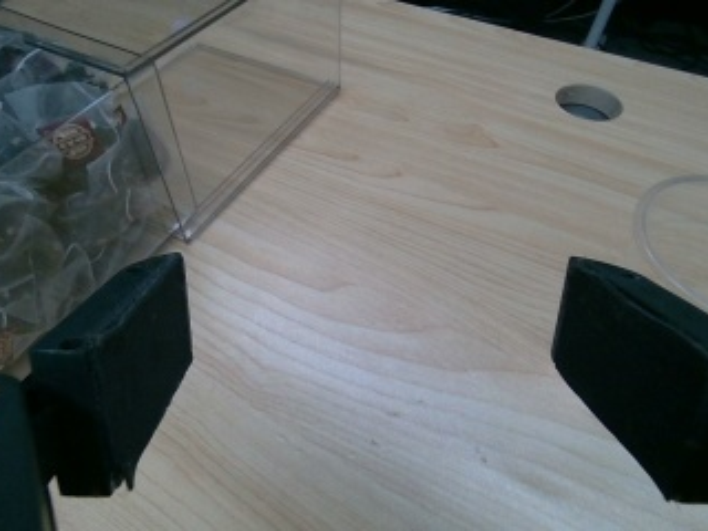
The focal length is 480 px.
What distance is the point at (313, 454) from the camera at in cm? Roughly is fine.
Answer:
21 centimetres
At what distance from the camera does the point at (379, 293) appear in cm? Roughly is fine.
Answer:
26 centimetres
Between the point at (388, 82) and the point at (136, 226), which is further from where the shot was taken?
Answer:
The point at (388, 82)
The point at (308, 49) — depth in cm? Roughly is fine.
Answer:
31 centimetres
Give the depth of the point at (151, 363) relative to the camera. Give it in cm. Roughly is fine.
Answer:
8 centimetres
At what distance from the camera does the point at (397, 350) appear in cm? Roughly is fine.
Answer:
24 centimetres
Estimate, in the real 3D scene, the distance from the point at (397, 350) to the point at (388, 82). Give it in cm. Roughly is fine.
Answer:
24 centimetres
